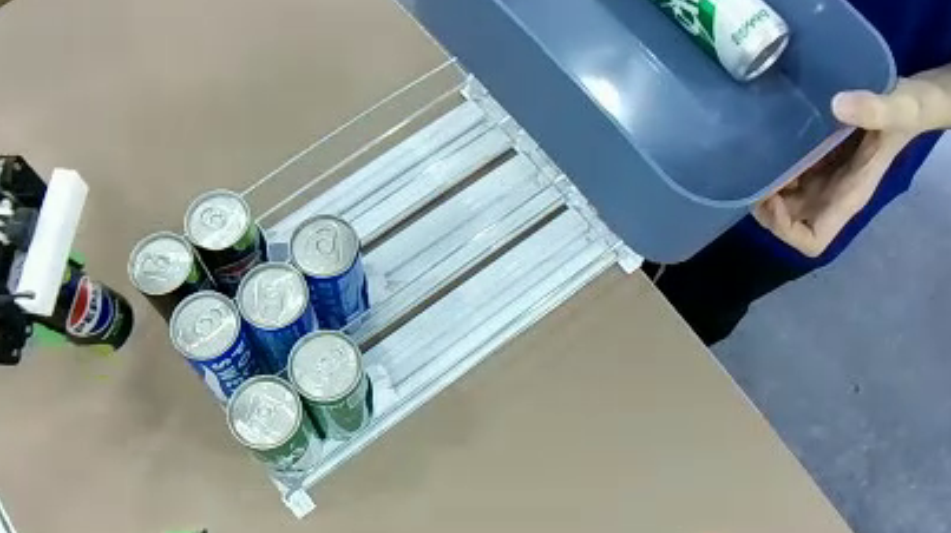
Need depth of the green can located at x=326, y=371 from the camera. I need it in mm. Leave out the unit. 578
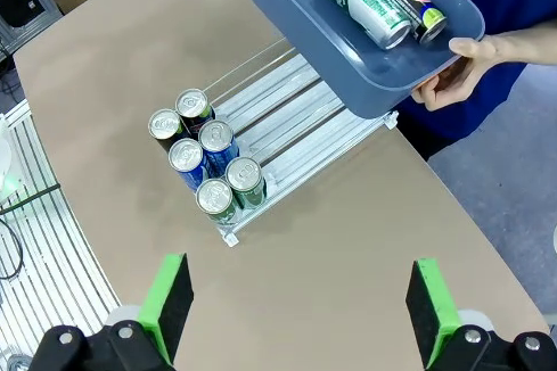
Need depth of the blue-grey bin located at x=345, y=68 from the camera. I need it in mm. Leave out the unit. 439
